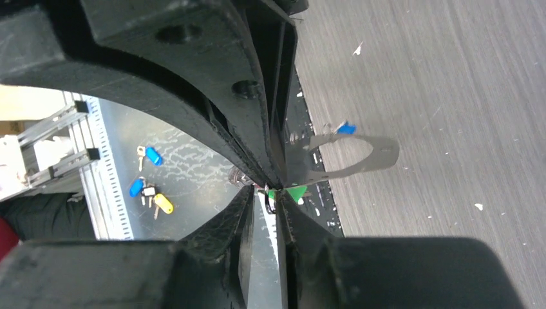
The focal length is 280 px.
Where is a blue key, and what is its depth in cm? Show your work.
Position in the image: (152, 154)
Endpoints: (146, 147), (161, 164)
Span in the image = sqrt((161 - 146)^2 + (164 - 147)^2) = 23 px
Actual span ≈ 4.9 cm
Depth = focal length * actual span / span in the image = 280 * 4.9 / 23 = 59.7 cm
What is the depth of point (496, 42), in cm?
35.8
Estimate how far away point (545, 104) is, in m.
0.345
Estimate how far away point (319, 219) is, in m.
0.465
